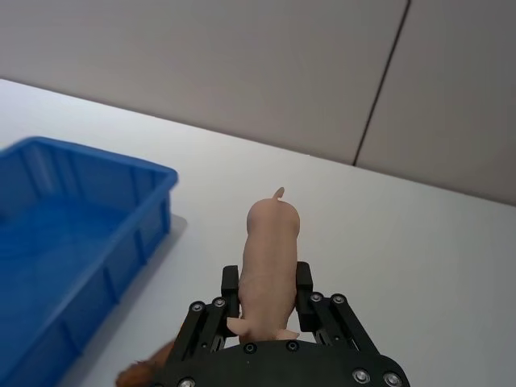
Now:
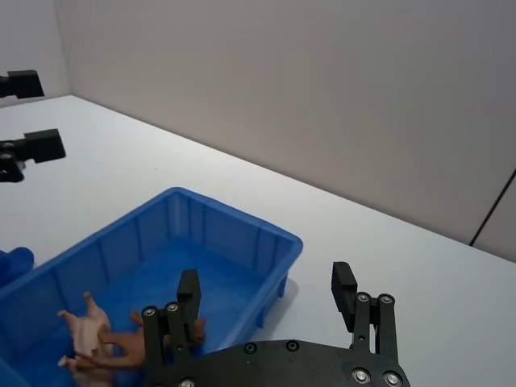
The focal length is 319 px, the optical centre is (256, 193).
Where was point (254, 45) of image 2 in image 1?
out of view
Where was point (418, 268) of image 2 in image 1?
[305, 189]
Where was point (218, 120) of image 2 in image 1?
[94, 70]
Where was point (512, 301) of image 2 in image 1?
[383, 204]
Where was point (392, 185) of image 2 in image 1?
[279, 117]
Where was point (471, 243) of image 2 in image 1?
[353, 163]
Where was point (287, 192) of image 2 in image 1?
[178, 137]
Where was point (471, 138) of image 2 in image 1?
[339, 58]
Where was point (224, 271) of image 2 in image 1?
[106, 219]
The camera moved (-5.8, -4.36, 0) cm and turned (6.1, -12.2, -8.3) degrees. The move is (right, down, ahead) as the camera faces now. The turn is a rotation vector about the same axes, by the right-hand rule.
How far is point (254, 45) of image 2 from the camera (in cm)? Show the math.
In image 1: out of view, so can't triangulate
Depth: about 53.3 cm
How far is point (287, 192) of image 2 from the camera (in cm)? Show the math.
In image 1: (178, 137)
Lens distortion: small
Corrected for the turn = (178, 137) rotated by (-6.1, 12.2, 8.3) degrees = (254, 167)
Disparity in x = 254 - 287 = -33 px
Pixels from centre = 254 - 256 = -2 px
Depth = (focal length * move right - pixels from centre * move ahead) / disparity = (319 * (-5.8) - (-2) * 0) / (-33) = (-1850.2 - 0) / (-33) = -1850.2 / (-33) = 56.1 cm
